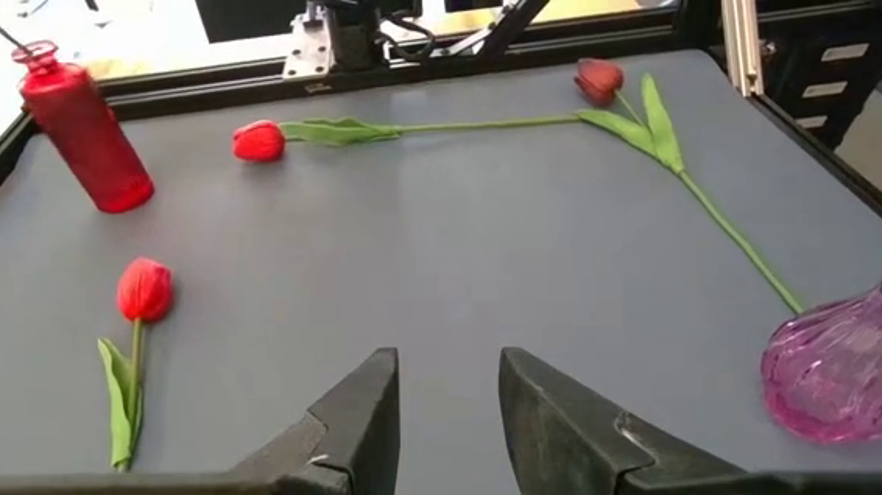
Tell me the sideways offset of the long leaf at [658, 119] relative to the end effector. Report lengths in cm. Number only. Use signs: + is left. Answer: -20.1
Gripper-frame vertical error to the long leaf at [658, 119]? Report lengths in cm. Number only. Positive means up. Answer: 4.3
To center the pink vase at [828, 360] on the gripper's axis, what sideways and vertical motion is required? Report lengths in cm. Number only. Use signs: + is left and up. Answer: (-17.7, -5.1)
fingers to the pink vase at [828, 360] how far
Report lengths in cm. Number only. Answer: 20.9
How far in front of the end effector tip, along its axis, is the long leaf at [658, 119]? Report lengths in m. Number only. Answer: 0.343
